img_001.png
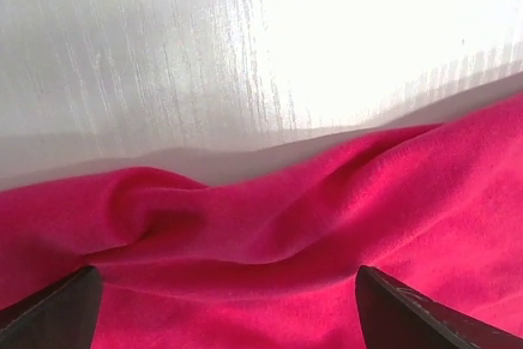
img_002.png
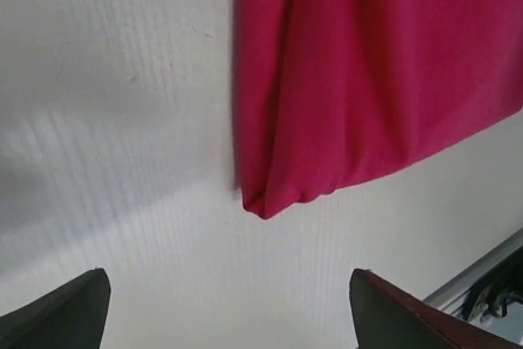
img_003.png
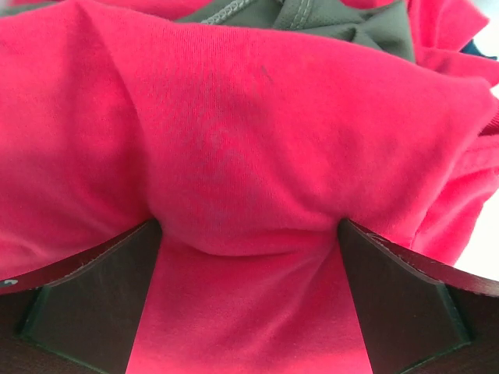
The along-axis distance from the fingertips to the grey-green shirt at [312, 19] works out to 73 mm.
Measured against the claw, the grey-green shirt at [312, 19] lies right.
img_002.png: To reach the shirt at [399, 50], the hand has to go right.
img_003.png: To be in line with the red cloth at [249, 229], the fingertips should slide 5 mm right.
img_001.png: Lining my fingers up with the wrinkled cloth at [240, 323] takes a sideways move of 9 mm right.
